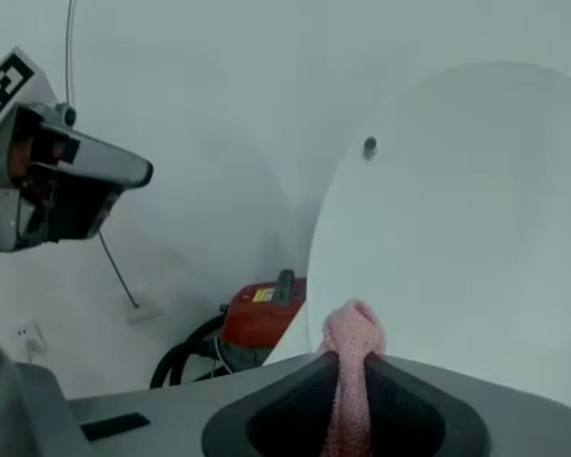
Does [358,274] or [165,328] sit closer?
[358,274]

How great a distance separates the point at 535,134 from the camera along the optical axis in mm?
111

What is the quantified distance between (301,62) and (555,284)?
978 millimetres

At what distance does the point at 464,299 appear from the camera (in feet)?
0.528

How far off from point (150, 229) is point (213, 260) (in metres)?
0.212

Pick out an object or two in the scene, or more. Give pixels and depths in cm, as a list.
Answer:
- cloth (347, 444): 7.4 cm

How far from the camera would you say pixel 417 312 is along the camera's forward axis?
0.195 meters

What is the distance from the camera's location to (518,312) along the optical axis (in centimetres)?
11.9

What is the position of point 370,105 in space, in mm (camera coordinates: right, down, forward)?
(229, -366, 575)

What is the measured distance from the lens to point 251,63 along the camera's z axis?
0.669 metres

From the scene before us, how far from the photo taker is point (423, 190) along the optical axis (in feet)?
0.650

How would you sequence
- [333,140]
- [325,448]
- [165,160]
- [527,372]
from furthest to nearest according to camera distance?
[333,140], [165,160], [527,372], [325,448]

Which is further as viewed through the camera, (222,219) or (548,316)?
(222,219)

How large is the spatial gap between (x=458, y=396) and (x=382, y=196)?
0.702 feet

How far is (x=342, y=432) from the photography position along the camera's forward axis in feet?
0.254

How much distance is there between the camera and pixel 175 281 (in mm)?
663

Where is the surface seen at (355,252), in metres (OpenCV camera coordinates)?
(0.081, 0.027, 0.251)

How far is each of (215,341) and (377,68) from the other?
0.905m
